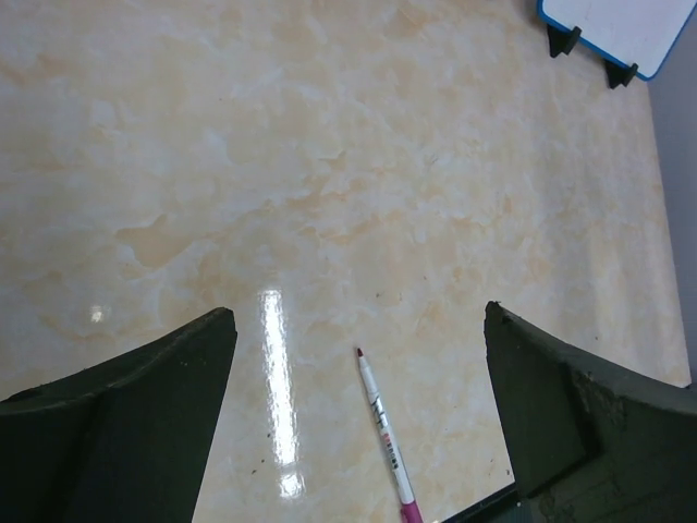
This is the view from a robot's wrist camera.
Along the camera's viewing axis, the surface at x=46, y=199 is 226 millimetres out.
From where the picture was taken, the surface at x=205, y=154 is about 277 millimetres away.
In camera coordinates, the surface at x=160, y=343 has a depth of 108 millimetres.
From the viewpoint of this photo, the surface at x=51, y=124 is 231 millimetres away.
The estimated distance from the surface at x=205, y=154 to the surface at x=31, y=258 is 115 millimetres.
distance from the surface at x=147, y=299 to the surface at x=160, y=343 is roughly 159 millimetres
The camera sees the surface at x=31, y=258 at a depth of 220 millimetres.
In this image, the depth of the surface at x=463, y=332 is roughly 395 millimetres.
